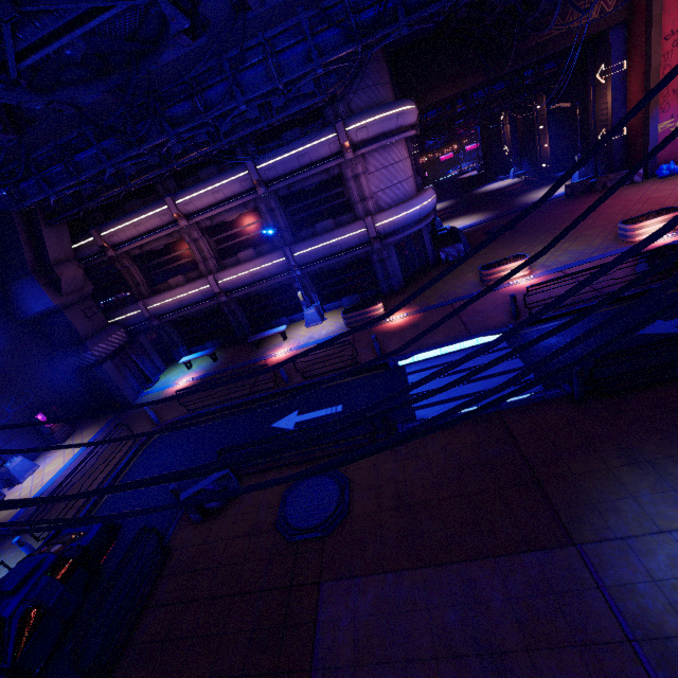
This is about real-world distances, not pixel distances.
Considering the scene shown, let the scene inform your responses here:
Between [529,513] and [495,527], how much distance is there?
75 cm

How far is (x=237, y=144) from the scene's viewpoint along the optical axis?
57.8 ft

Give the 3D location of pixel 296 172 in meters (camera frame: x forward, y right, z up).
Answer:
(17.69, -2.24, 8.71)

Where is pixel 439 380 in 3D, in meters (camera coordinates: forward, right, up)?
(11.98, 3.54, -1.48)

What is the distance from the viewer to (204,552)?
885 centimetres

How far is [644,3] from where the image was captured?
63.4ft

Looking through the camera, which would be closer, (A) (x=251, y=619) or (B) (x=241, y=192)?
(A) (x=251, y=619)

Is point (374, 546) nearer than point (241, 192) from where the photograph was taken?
Yes

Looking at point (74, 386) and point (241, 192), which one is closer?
point (241, 192)

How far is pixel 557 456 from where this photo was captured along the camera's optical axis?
7762mm

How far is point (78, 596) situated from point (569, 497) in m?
11.8

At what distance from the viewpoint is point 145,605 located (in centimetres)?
812

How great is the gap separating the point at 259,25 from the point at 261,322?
581 inches

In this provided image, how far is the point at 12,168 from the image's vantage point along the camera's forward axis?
11969 millimetres

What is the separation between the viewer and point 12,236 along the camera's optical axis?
53.0ft

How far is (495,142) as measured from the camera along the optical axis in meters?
45.4

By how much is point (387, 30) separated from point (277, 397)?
1302 centimetres

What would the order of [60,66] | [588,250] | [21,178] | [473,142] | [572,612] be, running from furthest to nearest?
[473,142], [588,250], [21,178], [60,66], [572,612]

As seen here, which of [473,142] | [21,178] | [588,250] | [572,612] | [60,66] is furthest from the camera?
[473,142]

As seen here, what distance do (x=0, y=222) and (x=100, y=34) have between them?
12777 millimetres

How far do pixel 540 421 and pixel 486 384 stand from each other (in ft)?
7.73

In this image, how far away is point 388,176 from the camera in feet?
60.3

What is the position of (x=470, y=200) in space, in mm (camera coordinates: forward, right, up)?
(36844, 14335, 15025)
